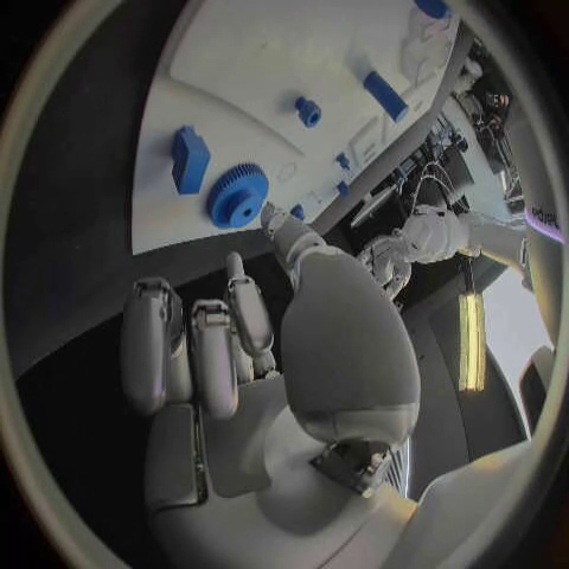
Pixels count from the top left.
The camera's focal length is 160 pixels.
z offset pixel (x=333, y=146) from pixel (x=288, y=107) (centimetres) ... 8.3
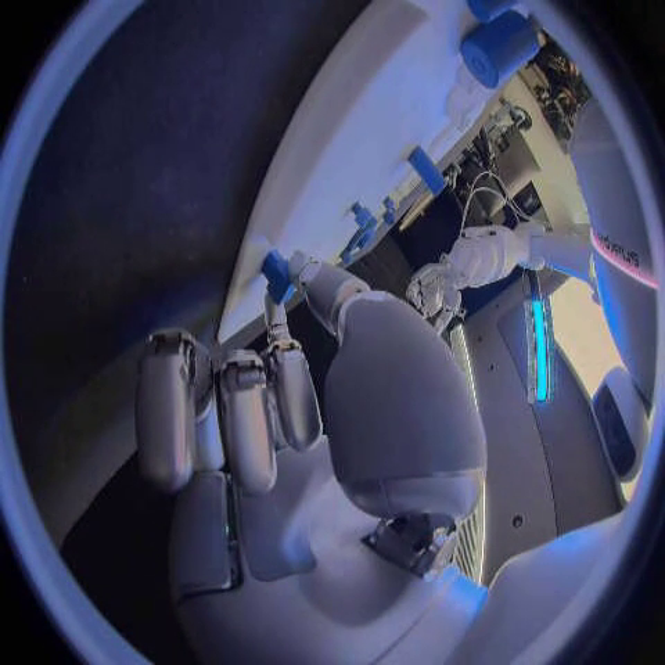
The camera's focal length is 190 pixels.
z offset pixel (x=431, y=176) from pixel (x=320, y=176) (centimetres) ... 4.9
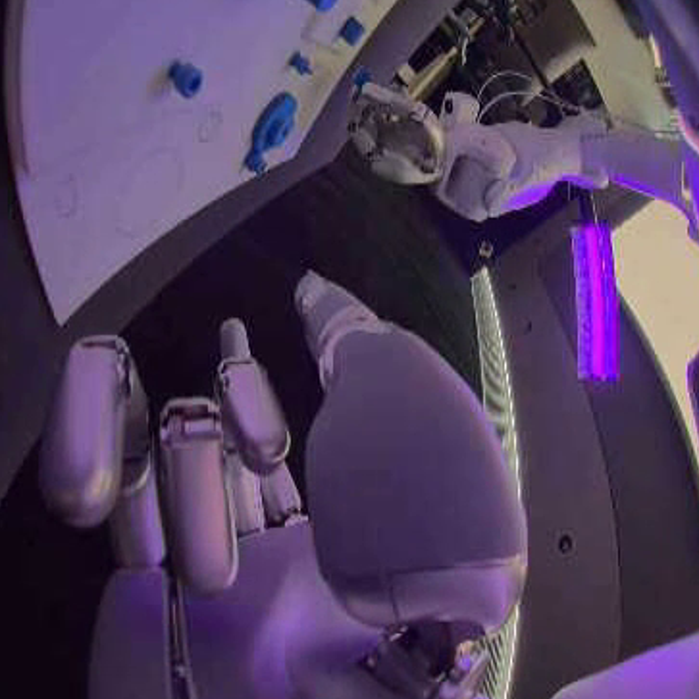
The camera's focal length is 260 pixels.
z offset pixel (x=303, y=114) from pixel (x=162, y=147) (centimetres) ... 17.5
